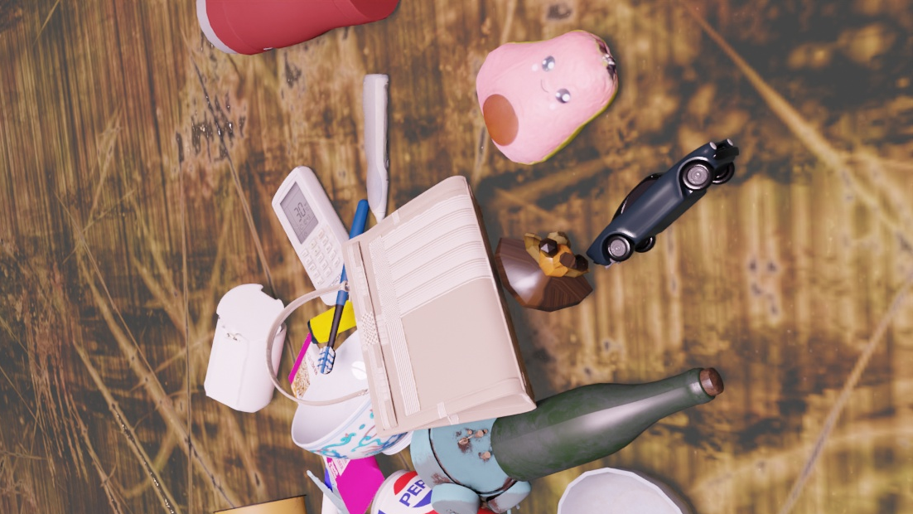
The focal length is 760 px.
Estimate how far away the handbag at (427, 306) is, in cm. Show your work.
Endpoints: (424, 191), (490, 419)
Actual size ≈ 18.4 cm
Apparent size = √((490 − 424)² + (419 − 191)²) = 237 px
Depth = focal length × actual size / apparent size = 760 × 18.4 / 237 = 59.0 cm
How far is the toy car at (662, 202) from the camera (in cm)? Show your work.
Endpoints: (593, 262), (730, 141)
Actual size ≈ 11.9 cm
Apparent size = √((730 − 593)² + (262 − 141)²) = 183 px
Depth = focal length × actual size / apparent size = 760 × 11.9 / 183 = 49.4 cm
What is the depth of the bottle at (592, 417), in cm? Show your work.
Endpoints: (492, 455), (721, 379)
Actual size ≈ 17.2 cm
Apparent size = √((721 − 492)² + (455 − 379)²) = 241 px
Depth = focal length × actual size / apparent size = 760 × 17.2 / 241 = 54.2 cm
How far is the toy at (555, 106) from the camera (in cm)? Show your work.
Endpoints: (475, 86), (618, 86)
Actual size ≈ 10.2 cm
Apparent size = 618 − 475 = 143 px
Depth = focal length × actual size / apparent size = 760 × 10.2 / 143 = 54.2 cm
